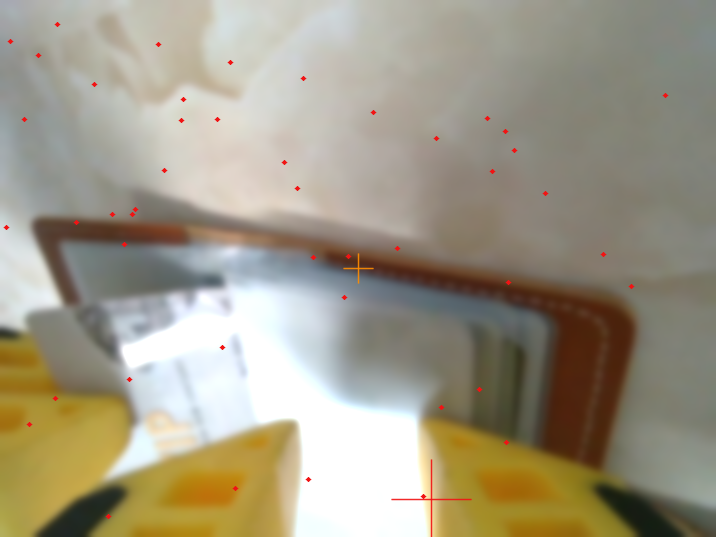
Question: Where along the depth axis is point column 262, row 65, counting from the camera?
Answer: 8.5 cm

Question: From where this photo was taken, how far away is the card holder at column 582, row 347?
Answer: 7.3 cm

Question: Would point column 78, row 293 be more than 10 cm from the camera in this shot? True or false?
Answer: true

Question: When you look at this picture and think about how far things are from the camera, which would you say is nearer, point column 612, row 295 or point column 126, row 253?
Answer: point column 612, row 295

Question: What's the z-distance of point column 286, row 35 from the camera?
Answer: 8.0 cm

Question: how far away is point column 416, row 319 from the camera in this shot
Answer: 8.1 cm

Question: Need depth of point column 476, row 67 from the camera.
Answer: 6.6 cm

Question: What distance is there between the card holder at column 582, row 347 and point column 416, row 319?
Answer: 2.8 cm

